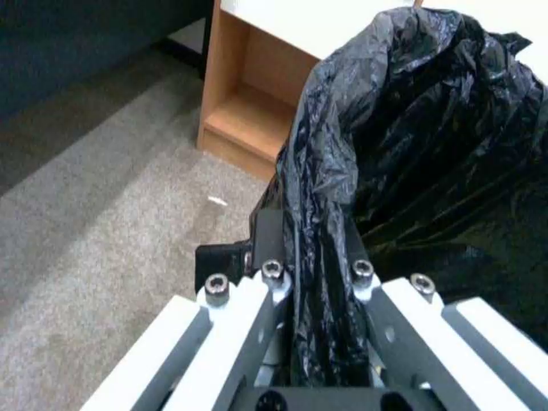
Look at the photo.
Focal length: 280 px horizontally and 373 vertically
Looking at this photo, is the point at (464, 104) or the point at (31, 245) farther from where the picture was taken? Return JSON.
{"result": "point at (31, 245)"}
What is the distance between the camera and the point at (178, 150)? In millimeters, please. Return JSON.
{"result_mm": 719}
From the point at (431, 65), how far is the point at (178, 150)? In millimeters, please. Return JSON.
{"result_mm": 655}
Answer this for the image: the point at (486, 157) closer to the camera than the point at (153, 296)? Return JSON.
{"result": true}
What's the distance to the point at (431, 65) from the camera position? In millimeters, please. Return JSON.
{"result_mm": 158}
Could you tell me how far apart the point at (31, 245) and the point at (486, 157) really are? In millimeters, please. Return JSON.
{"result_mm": 609}
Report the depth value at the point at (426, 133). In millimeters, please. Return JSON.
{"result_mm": 180}
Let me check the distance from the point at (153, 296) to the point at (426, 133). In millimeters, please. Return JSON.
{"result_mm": 440}
